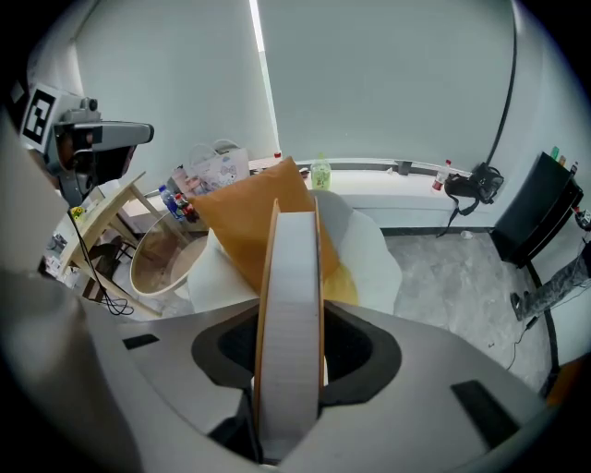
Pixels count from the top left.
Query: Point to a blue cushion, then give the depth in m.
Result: I don't see any blue cushion in this image.
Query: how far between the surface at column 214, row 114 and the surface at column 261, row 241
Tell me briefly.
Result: Best guess: 0.855 m.
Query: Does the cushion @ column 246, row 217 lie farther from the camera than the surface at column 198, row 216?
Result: Nope.
